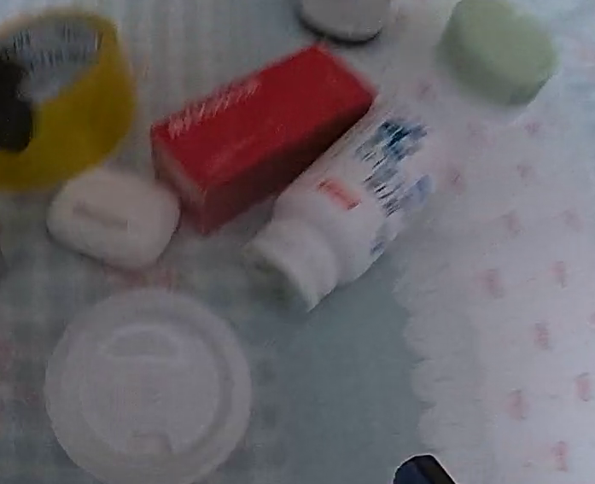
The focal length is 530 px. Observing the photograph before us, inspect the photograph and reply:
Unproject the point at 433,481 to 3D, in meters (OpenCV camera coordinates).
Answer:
(0.030, 0.048, 0.098)

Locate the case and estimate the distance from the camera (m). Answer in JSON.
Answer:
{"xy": [113, 220], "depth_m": 0.213}

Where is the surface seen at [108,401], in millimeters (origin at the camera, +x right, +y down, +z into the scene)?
(-59, 51, 152)

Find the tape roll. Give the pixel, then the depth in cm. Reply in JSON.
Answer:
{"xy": [74, 105], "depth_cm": 20.5}

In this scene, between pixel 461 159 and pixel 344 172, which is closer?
pixel 344 172

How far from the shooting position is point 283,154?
225 mm

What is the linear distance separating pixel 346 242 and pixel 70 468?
0.464 ft

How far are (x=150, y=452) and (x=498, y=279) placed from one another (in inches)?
7.23

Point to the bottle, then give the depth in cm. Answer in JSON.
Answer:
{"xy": [347, 212], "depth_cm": 20.4}

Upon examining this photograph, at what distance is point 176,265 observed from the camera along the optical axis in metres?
0.224

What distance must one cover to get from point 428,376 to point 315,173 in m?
0.100

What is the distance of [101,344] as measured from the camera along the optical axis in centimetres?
15.9

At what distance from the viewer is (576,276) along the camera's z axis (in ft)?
0.849

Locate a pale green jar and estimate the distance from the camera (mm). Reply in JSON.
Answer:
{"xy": [498, 49], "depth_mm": 270}

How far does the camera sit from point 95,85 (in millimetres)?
210

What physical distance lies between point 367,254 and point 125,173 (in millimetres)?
113

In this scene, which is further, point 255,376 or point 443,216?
point 443,216

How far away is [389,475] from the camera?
0.200 meters

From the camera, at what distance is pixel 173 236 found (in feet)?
0.754

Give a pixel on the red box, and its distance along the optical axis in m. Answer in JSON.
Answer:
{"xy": [258, 135], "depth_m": 0.217}

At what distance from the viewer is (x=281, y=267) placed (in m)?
0.201

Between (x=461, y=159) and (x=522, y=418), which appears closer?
(x=522, y=418)
